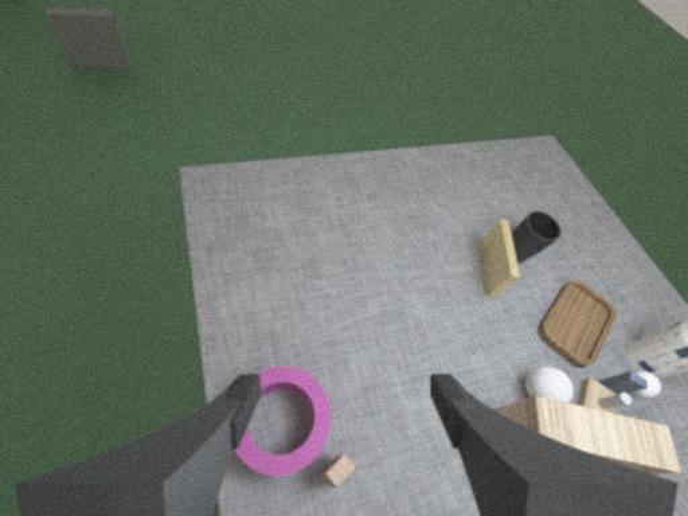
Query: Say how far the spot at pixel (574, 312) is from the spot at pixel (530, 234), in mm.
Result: 157 millimetres.
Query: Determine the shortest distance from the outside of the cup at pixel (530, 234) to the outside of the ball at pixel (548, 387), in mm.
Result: 185 millimetres.
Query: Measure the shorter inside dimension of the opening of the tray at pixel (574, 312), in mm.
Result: 73 millimetres.
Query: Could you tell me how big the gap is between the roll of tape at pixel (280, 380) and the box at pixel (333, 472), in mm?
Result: 18 millimetres.
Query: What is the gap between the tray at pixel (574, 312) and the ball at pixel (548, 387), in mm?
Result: 52 millimetres.
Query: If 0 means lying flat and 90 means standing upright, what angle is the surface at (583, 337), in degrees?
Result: 0°.
